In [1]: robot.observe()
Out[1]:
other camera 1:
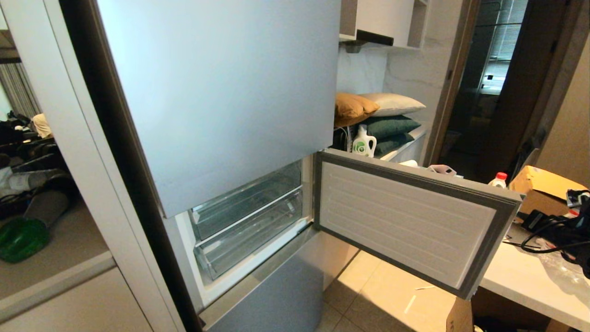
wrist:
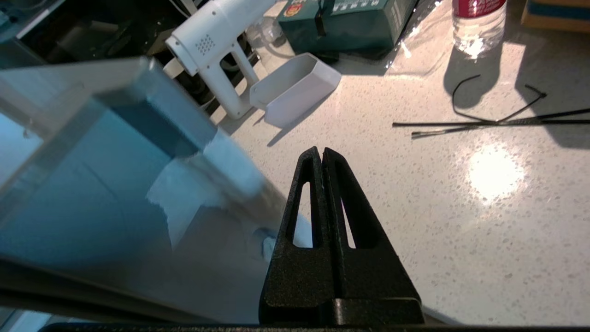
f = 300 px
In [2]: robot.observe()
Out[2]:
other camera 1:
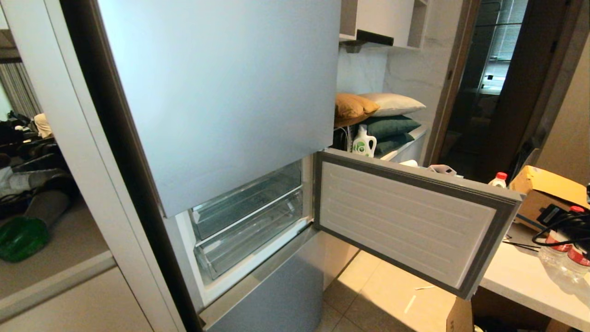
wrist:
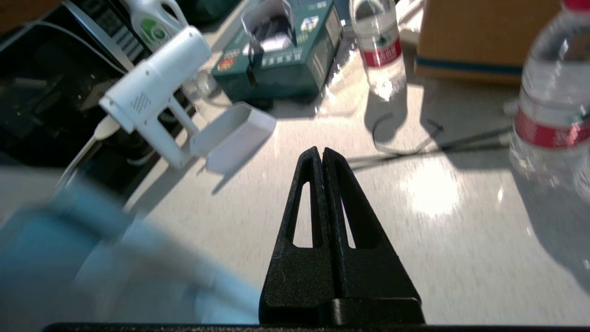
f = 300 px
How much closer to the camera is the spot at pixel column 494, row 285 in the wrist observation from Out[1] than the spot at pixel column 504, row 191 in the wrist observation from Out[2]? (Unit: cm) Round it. 8cm
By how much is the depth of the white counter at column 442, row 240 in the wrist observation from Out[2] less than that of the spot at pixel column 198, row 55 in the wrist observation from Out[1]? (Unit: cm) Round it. 17cm
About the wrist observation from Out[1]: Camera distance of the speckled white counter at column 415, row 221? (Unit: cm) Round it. 34cm
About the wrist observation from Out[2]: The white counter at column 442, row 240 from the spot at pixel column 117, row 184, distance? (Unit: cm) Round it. 66cm
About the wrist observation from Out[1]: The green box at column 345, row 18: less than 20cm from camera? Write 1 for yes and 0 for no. 0
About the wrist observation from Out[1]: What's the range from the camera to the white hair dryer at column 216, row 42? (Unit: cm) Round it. 52cm
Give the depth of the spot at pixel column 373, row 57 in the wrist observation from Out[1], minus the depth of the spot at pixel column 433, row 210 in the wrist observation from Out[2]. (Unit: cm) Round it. 17cm
